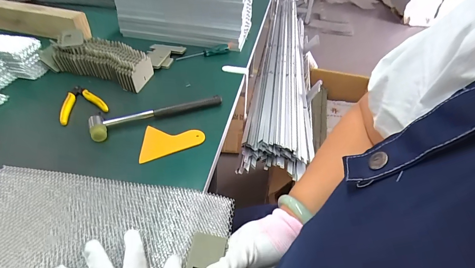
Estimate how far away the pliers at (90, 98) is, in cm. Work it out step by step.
Edge pixels: (59, 121), (107, 105)
True span across the view ≈ 9.5 cm
Span in the image = sqrt((107 - 59)^2 + (121 - 105)^2) = 51 px
Focal length ≈ 270 px
Depth = focal length * true span / span in the image = 270 * 9.5 / 51 = 50.3 cm
